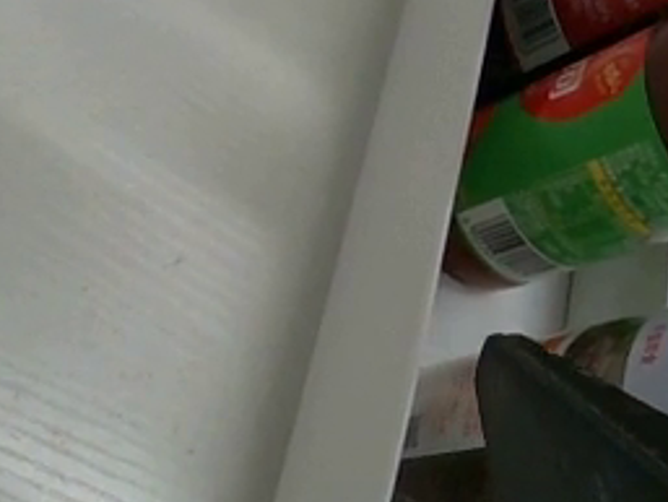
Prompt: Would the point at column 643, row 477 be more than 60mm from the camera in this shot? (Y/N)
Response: Y

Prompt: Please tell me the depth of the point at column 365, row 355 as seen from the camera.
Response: The camera is 248mm from the point at column 365, row 355.

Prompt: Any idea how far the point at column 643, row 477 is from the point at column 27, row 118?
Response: Around 178mm, point to point.

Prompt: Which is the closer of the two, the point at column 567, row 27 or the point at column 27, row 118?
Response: The closer one is the point at column 27, row 118.

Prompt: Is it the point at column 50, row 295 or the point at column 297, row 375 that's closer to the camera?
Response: Looks like the point at column 50, row 295.

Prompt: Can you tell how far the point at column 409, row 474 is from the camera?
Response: 248mm from the camera.

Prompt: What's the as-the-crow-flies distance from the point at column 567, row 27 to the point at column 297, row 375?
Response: approx 128mm

